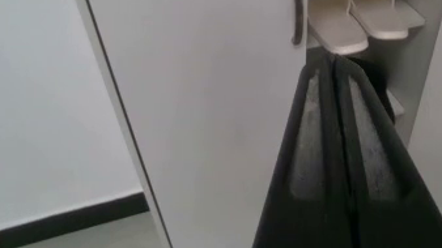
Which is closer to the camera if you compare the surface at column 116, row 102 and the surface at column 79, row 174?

The surface at column 116, row 102.

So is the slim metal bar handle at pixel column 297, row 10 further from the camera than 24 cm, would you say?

Yes.

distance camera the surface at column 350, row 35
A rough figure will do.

66 cm.

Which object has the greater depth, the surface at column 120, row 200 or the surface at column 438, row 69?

The surface at column 120, row 200.

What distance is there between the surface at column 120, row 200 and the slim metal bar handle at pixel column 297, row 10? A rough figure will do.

78 cm.

